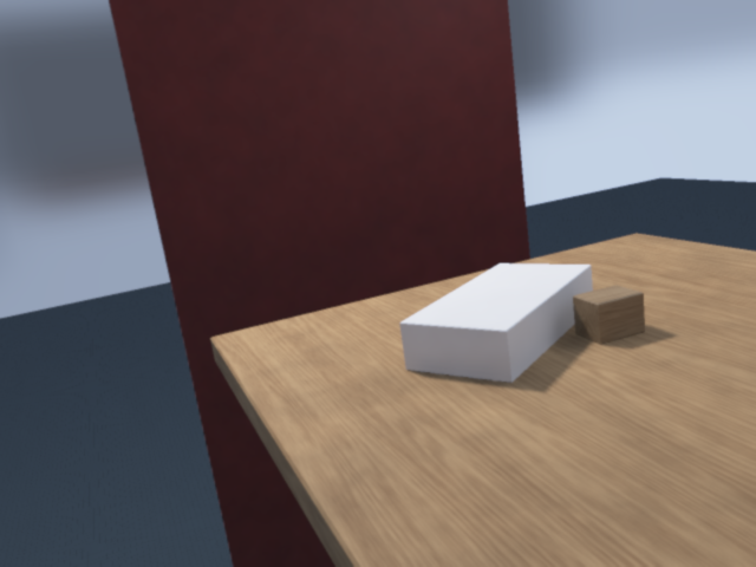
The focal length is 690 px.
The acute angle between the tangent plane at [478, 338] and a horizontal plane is 90 deg.
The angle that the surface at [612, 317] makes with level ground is 90 deg.
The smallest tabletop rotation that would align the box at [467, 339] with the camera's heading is 37 deg.
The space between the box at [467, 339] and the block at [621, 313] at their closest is 0.4 inches.
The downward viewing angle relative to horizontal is 14 deg.
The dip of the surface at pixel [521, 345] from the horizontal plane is 90 deg.
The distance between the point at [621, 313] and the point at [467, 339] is 5.5 inches.
